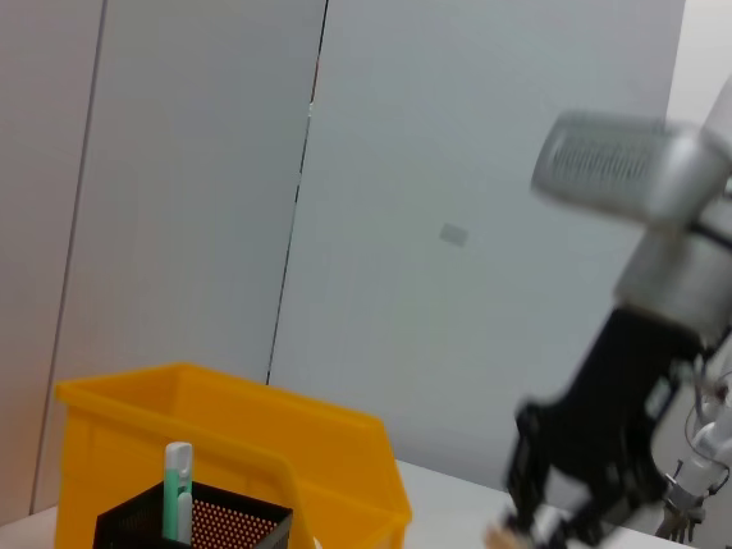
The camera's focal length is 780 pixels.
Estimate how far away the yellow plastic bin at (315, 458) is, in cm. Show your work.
Physical size ≈ 22.3 cm
Opposite edges: (63, 456), (393, 456)
Size in the image = 393 − 63 = 330 px
Distance = focal length × physical size ÷ size in the image = 780 × 22.3 ÷ 330 = 52.7 cm
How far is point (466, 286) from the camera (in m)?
0.880
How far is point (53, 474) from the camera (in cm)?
60.3
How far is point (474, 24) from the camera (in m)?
0.873
